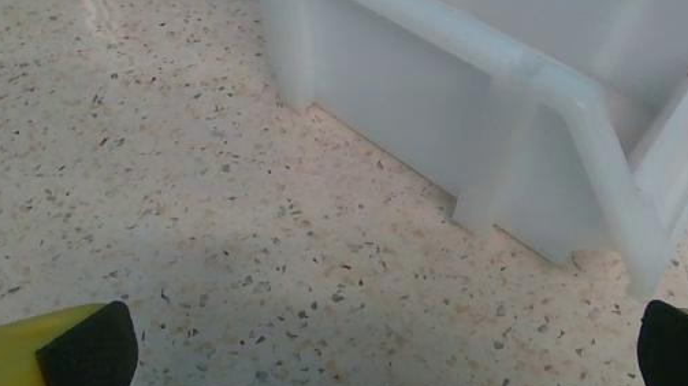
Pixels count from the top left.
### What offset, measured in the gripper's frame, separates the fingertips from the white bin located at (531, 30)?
right by 6.9 cm / up by 0.3 cm / forward by 18.9 cm

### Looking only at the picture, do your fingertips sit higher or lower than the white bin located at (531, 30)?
lower

